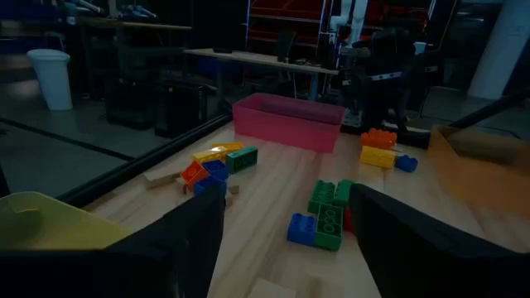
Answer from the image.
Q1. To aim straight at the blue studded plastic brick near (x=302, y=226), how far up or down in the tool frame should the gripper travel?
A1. Down: 5.7 inches

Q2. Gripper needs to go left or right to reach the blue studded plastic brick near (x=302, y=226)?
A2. Right

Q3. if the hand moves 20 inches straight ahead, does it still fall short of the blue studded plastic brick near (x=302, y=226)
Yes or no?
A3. No

